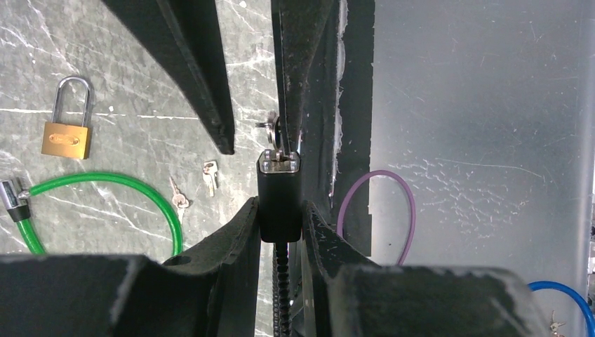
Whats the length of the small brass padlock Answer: 11.6 cm.
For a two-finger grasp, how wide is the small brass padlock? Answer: 5.2 cm.
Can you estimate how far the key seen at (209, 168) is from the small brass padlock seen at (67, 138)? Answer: 19.7 cm.
